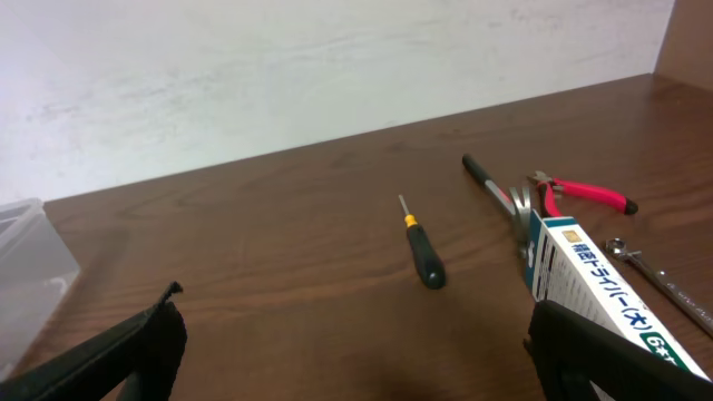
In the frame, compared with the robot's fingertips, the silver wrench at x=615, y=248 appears higher.
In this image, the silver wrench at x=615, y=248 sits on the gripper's right.
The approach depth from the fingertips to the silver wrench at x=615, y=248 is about 190 mm.
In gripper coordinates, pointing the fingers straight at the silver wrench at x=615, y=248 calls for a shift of 222 mm to the right and 94 mm down.
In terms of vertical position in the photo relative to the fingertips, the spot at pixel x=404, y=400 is further down.
